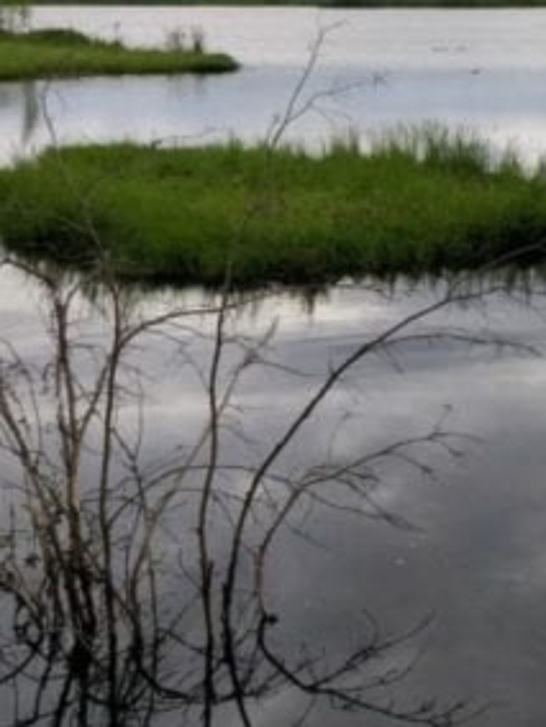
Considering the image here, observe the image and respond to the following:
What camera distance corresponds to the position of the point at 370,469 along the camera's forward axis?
51.1 feet

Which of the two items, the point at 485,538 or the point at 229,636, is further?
the point at 485,538

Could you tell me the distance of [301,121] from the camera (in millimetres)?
48346

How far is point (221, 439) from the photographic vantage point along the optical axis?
16.4 meters

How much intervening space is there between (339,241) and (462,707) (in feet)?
44.2

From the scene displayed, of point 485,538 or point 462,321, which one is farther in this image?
point 462,321

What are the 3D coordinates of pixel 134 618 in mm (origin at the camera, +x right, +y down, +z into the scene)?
(-983, 1824, 11124)

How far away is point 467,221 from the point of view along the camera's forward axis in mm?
24625

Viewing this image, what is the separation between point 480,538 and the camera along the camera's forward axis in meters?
13.7

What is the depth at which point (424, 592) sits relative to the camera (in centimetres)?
1263

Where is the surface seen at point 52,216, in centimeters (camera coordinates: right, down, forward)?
(-355, -239, 2470)

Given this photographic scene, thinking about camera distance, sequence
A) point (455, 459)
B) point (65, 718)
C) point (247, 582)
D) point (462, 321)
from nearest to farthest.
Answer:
point (65, 718)
point (247, 582)
point (455, 459)
point (462, 321)

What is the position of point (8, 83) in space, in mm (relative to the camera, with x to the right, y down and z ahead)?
(-11507, -12283, 66540)

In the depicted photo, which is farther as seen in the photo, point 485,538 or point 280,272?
point 280,272

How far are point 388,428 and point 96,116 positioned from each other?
34.5m

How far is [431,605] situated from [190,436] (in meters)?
4.82

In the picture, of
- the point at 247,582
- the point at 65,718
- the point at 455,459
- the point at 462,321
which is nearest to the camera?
the point at 65,718

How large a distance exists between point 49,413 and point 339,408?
332 cm

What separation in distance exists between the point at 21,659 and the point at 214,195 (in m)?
15.8

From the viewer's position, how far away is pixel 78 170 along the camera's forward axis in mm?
29235

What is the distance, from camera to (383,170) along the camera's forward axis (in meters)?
28.5

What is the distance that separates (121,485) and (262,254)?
30.4 feet

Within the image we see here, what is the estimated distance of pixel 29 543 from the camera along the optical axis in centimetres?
1344
